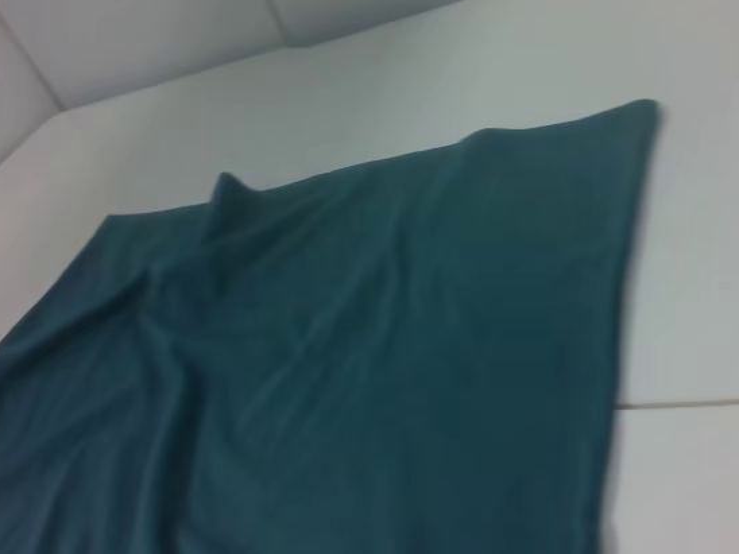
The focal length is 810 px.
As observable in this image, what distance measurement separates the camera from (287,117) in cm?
80.7

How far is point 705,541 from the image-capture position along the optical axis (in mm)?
307

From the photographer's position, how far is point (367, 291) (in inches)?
20.54

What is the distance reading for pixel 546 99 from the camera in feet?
2.045

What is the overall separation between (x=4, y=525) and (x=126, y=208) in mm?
372

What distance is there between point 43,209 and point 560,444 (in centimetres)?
68.9

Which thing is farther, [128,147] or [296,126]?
[128,147]

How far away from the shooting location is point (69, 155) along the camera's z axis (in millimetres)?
987

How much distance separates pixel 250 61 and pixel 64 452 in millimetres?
604

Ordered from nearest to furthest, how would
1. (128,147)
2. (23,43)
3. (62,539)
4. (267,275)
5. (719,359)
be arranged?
(719,359), (62,539), (267,275), (128,147), (23,43)

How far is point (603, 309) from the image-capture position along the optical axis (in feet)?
1.388

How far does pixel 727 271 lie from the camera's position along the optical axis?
409 mm

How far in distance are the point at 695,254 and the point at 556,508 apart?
166 millimetres

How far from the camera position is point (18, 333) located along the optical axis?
2.169ft

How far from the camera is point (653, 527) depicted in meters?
0.320

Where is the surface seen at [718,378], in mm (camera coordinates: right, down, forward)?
(154, 45, 362)

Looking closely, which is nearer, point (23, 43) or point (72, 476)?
point (72, 476)

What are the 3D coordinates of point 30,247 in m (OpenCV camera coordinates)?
(-0.333, -0.029, 0.815)

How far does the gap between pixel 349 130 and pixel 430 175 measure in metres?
0.150

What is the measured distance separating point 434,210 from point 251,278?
142 mm

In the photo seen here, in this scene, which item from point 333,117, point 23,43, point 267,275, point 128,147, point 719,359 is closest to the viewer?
point 719,359

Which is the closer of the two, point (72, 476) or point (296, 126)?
point (72, 476)

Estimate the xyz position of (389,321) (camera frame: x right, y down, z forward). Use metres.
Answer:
(0.012, 0.027, 0.489)
